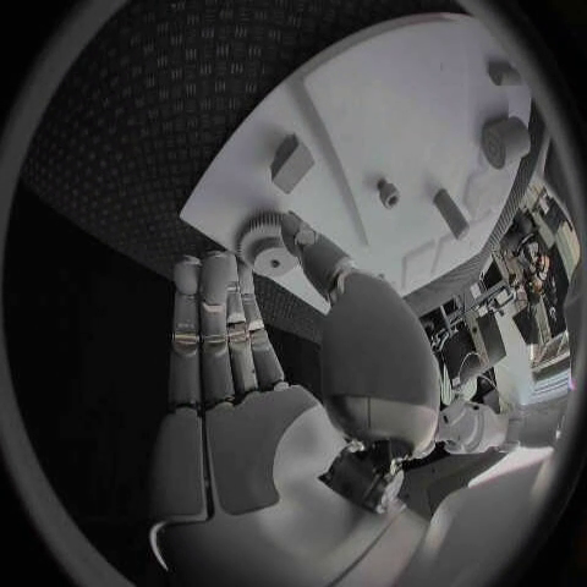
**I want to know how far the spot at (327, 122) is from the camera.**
I'd estimate 6.8 cm.

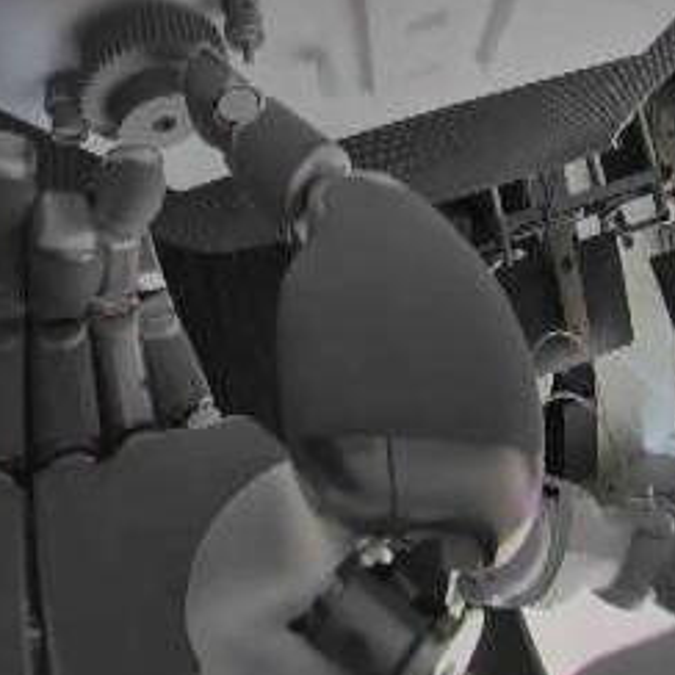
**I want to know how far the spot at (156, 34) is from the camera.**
I'd estimate 8.7 cm.

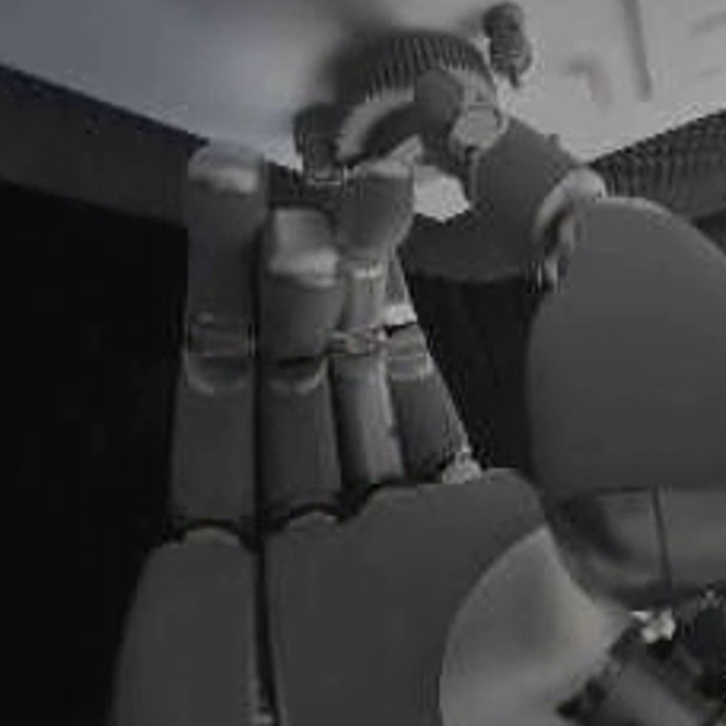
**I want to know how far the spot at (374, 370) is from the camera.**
I'd estimate 11.7 cm.

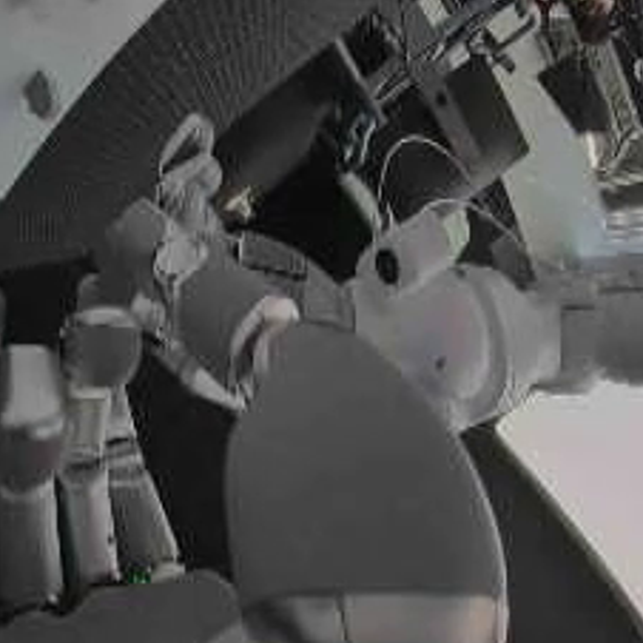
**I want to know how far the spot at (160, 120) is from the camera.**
I'd estimate 38.8 cm.

